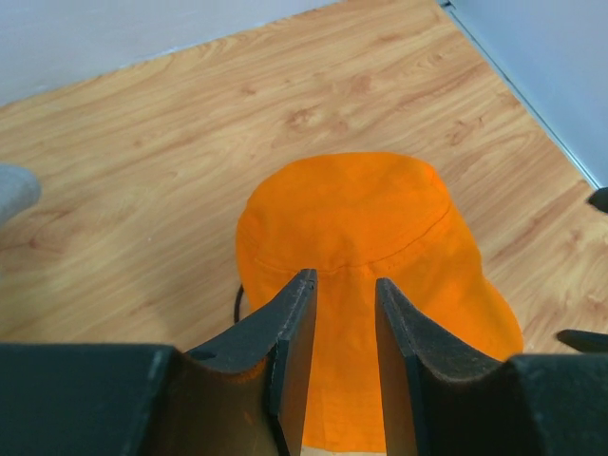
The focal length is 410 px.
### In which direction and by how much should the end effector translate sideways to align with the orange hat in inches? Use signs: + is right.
+0.1

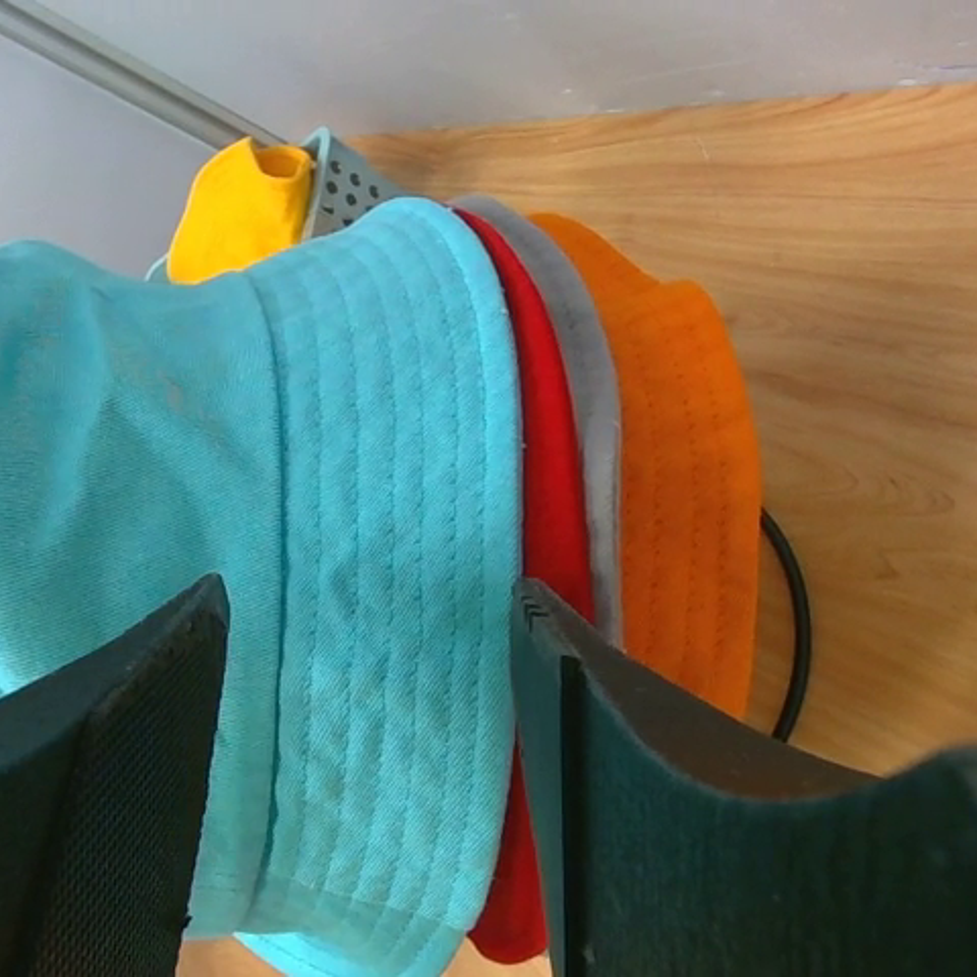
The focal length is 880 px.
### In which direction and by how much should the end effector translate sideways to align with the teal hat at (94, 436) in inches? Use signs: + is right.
-2.1

